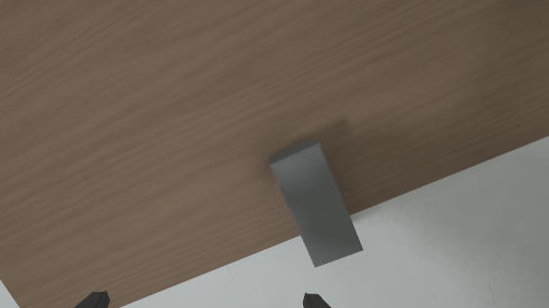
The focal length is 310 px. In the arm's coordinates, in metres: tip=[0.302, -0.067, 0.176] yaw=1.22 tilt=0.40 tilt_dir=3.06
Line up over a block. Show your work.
Block: pixel (315, 202)
Going straight down, the gripper lands at: (239, 204)
Gap right in the picture ≈ 0.052 m
Gap up in the picture ≈ 0.018 m
Picture right, in the arm's axes = (cos(yaw), sin(yaw)) = (cos(1.22), sin(1.22)) = (0.344, 0.939)
Picture up, in the arm's axes = (-sin(yaw), cos(yaw)) = (-0.939, 0.344)
Move = gap right × picture right + gap up × picture up = 0.052 × (0.344, 0.939) + 0.018 × (-0.939, 0.344) = (0.001, 0.055) m
Goal = tip + move = (0.302, -0.067) + (0.001, 0.055) = (0.303, -0.012) m
Length of the move = √(0.001² + 0.055²) = 0.055 m
Already lined up (within 0.02 m)? 0.055 ≥ 0.02, so no
